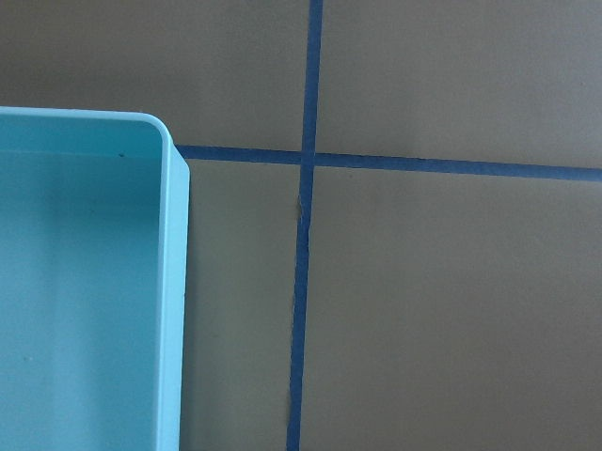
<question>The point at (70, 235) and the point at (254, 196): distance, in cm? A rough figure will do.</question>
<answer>14cm</answer>
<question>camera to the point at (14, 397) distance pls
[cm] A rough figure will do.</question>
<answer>32cm</answer>
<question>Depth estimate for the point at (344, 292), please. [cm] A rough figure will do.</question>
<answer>34cm</answer>
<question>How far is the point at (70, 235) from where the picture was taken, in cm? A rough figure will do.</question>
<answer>32cm</answer>
